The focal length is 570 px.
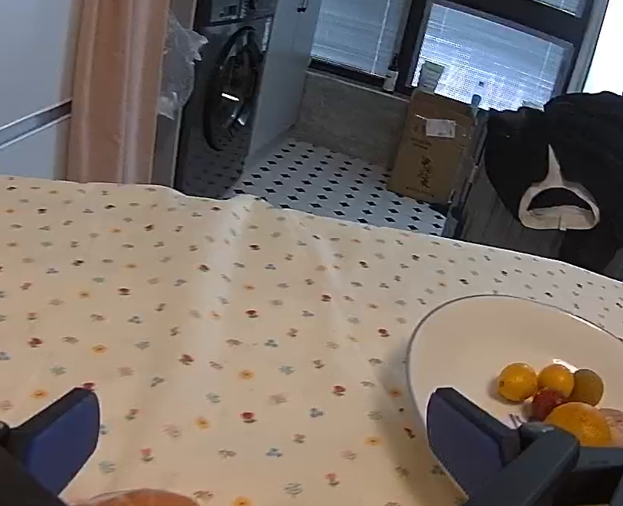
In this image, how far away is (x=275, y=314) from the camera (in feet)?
1.203

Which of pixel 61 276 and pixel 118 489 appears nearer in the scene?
pixel 118 489

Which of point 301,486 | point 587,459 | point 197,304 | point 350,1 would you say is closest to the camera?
point 587,459

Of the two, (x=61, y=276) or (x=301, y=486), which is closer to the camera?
(x=301, y=486)

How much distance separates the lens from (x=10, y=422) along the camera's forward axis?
23.9cm

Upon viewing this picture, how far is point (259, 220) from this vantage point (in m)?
0.471

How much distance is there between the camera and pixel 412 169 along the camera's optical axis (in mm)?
2489

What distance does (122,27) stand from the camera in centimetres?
105.5

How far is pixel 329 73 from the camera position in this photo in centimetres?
277.2

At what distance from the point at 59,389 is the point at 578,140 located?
1134 millimetres

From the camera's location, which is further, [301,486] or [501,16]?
[501,16]

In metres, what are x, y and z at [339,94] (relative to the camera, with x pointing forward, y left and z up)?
(2.726, -0.143, 0.776)

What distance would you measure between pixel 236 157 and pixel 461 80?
1.263m

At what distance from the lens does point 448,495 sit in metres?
0.266

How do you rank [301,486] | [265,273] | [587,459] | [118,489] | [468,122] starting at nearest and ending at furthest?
1. [587,459]
2. [118,489]
3. [301,486]
4. [265,273]
5. [468,122]

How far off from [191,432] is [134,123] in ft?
3.589

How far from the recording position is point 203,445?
0.259 metres

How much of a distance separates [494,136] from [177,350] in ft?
3.401

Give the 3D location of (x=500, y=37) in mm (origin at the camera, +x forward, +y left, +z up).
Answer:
(2515, -924, 1033)

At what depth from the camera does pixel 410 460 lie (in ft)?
0.923

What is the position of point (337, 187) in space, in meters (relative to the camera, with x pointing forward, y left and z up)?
(2.443, -0.114, 0.282)

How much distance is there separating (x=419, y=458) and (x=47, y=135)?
100.8cm

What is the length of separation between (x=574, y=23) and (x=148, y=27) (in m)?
2.077
